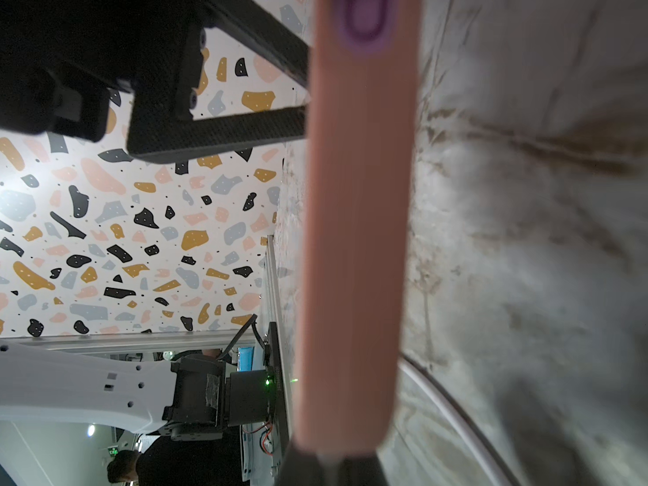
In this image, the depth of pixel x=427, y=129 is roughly 12.5 cm.
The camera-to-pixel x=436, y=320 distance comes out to 11.3 cm.
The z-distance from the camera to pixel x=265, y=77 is 49.3 cm.
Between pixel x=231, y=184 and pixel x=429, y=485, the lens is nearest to pixel x=429, y=485.
